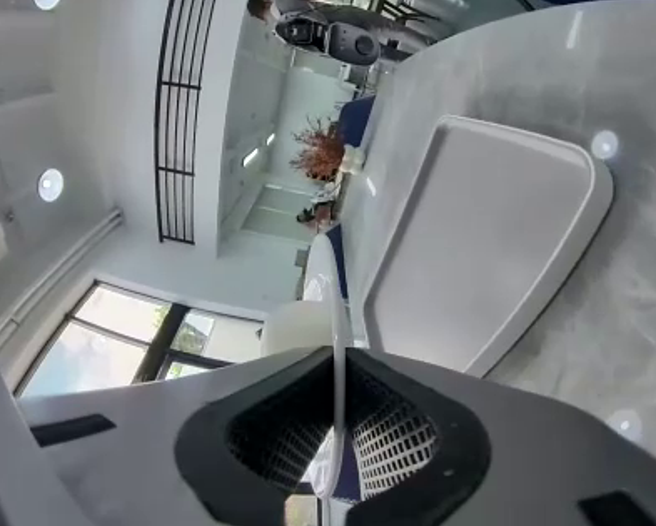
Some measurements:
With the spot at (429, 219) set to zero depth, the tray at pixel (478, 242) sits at -0.10 m.
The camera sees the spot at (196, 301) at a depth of 4.21 m.
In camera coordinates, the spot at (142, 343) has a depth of 3.55 m.
